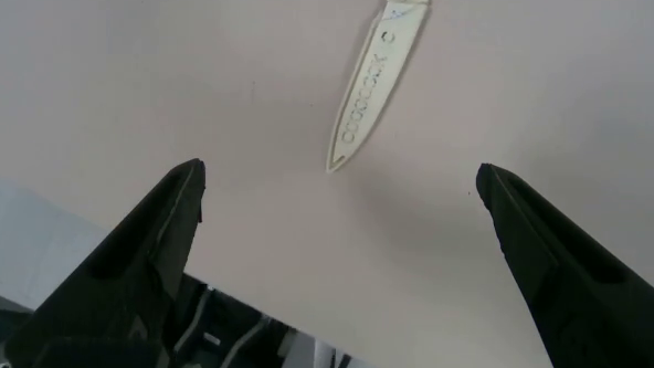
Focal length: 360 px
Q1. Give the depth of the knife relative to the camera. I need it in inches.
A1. 8.4

